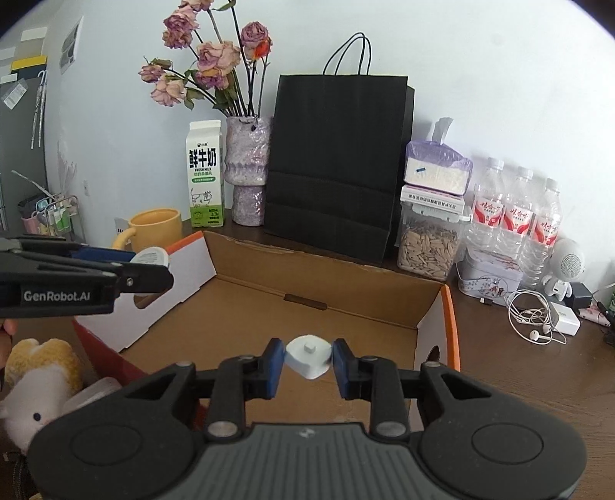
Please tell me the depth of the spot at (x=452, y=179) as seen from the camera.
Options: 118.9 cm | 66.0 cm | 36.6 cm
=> 36.6 cm
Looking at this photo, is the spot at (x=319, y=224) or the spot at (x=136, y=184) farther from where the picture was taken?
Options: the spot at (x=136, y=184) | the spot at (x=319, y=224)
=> the spot at (x=136, y=184)
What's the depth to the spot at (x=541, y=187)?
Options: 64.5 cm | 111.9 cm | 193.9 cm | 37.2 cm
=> 37.2 cm
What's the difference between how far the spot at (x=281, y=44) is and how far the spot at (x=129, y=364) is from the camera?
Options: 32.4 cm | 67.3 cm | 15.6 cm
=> 32.4 cm
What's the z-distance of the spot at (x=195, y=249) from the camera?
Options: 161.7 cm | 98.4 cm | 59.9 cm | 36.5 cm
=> 36.5 cm
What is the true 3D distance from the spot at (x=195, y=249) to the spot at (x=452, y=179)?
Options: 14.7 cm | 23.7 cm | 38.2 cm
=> 38.2 cm
